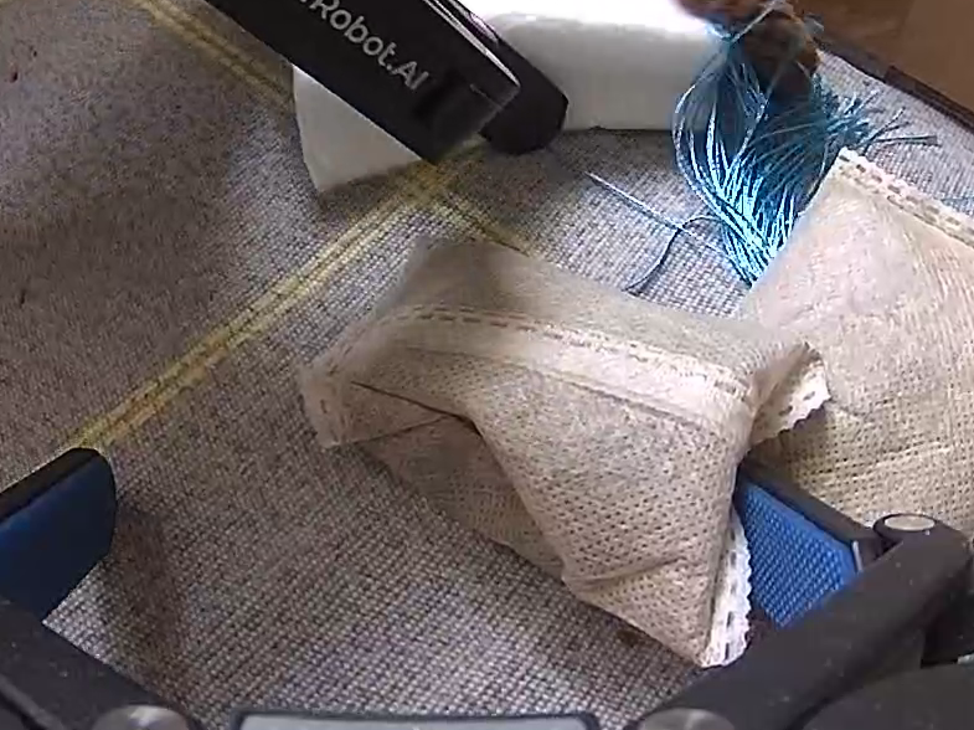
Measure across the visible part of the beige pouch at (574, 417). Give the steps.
True size ≈ 4.7 cm
Edge pixels: (504, 544), (641, 299)
Size in the image = √((641 − 504)² + (544 − 299)²) = 281 px
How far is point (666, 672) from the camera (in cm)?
13.5
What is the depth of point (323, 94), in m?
0.188
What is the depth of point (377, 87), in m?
0.138
